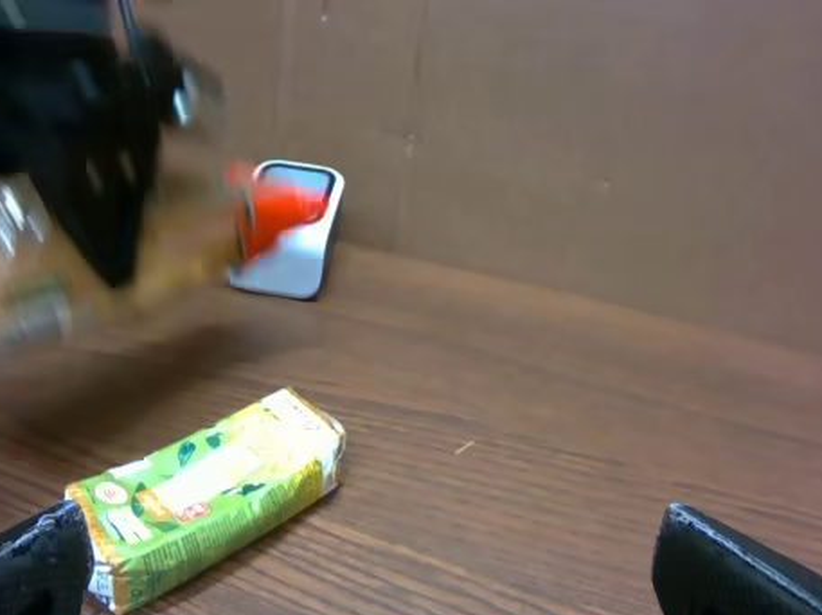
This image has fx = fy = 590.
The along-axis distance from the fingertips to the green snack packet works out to 13.5 cm.
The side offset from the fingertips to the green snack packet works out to 8.7 cm to the left.
